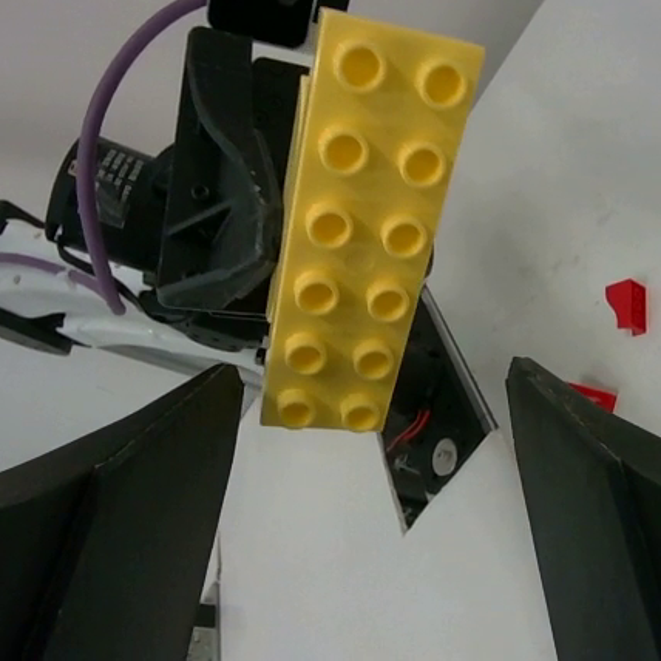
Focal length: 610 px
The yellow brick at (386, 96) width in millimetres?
Close to 31 millimetres.

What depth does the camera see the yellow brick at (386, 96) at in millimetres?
It's 116 millimetres away.

